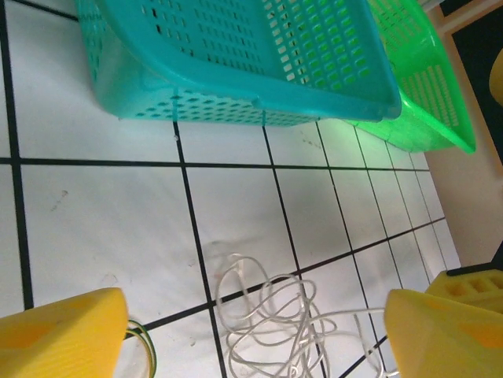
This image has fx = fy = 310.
For the slowest grab of the green basket at [434, 121], should the gripper parked at the right or left edge of the picture be used? -> Left
From the viewpoint of someone looking out from the camera, is the green basket at [434, 121] on their left or right? -> Right
